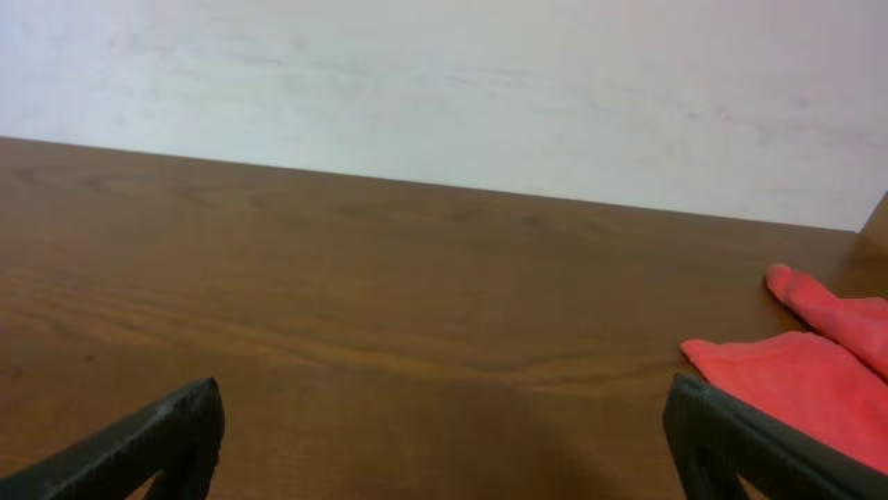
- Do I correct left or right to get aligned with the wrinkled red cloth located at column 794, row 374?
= right
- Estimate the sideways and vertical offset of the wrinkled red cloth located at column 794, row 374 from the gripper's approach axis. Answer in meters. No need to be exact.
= right 0.28 and down 0.17
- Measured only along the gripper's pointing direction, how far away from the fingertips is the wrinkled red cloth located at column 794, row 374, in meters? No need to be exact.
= 0.21
